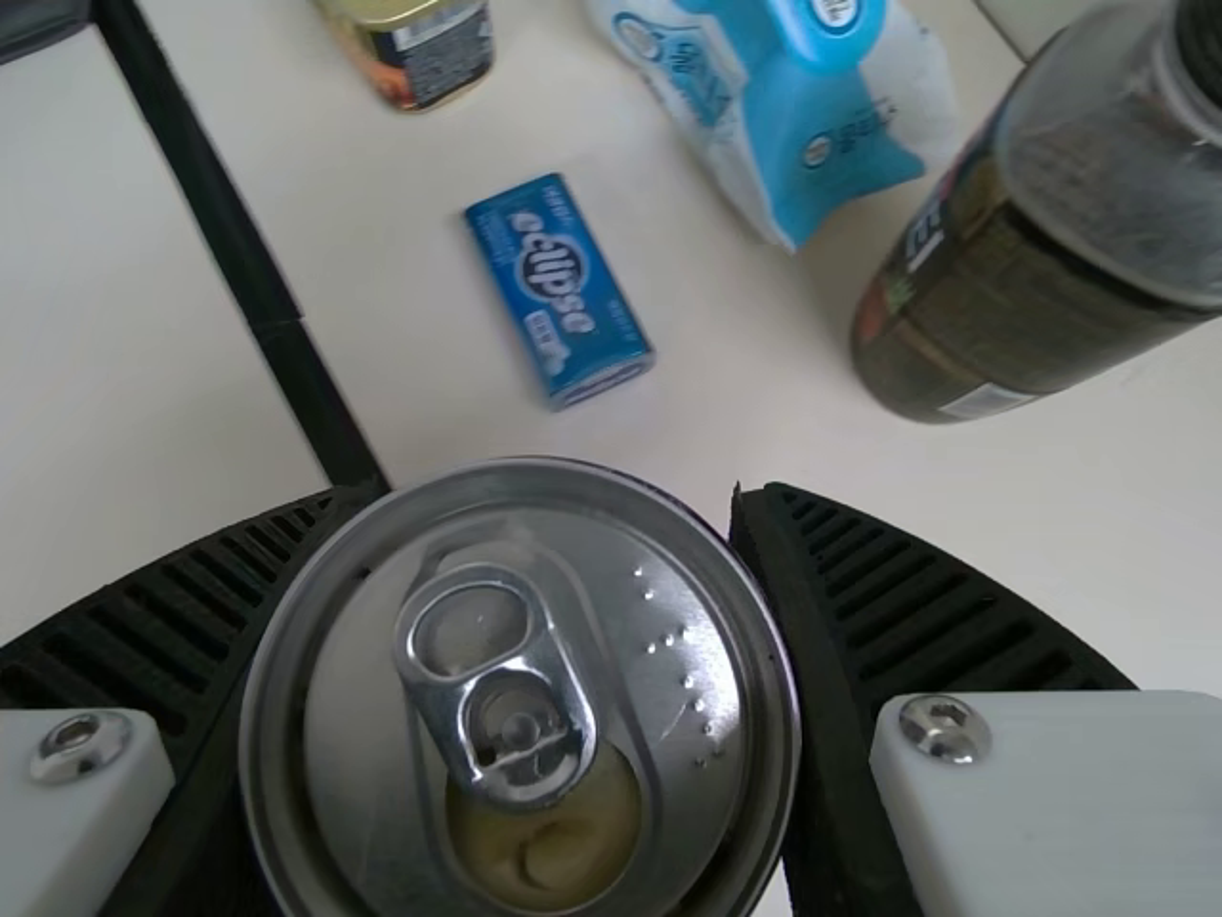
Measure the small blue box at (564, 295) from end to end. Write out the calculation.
Actual span ≈ 8.0 cm
Edges: (516, 188), (606, 388)
Apparent span = sqrt((606 - 516)^2 + (388 - 188)^2) = 219 px
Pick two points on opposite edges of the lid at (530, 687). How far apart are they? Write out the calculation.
Actual span ≈ 5.6 cm
Edges: (247, 687), (793, 687)
Apparent span = 793 - 247 = 546 px
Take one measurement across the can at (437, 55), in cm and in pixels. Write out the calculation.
Actual span ≈ 5.4 cm
Edges: (348, 55), (493, 55)
Apparent span = 493 - 348 = 145 px
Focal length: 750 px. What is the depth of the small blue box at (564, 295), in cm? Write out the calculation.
Depth = focal length * actual span / apparent span = 750 * 8.0 / 219 = 27.4 cm
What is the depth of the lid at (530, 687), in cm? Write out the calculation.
Depth = focal length * actual span / apparent span = 750 * 5.6 / 546 = 7.7 cm
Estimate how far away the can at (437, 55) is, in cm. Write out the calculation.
Depth = focal length * actual span / apparent span = 750 * 5.4 / 145 = 27.9 cm
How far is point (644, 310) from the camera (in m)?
0.278
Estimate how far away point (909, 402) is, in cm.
25.5
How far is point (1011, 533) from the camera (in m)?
0.263
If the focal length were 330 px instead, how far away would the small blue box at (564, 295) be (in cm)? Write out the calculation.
Depth = focal length * actual span / apparent span = 330 * 8.0 / 219 = 12.1 cm
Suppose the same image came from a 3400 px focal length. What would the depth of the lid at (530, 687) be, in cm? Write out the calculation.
Depth = focal length * actual span / apparent span = 3400 * 5.6 / 546 = 34.9 cm
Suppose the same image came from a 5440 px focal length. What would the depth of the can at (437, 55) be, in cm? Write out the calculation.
Depth = focal length * actual span / apparent span = 5440 * 5.4 / 145 = 202.6 cm
